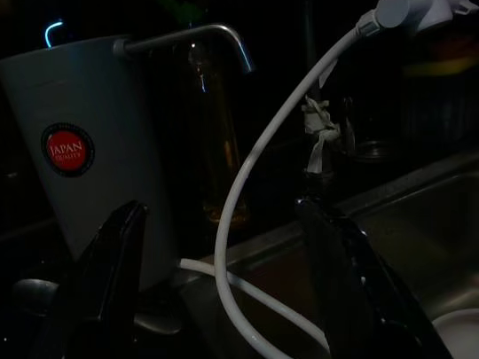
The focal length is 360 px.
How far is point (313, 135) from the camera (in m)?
0.48
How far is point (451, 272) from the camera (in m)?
0.53
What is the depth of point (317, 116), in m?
0.48
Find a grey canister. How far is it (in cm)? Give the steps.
Pixel: (93, 156)
Edges: (43, 186), (154, 141)
Size in pixels = √((154 - 43)² + (186 - 141)²) = 120 px
Physical size ≈ 10.5 cm
Depth = focal length · physical size / size in pixels = 360 · 10.5 / 120 = 31.5 cm
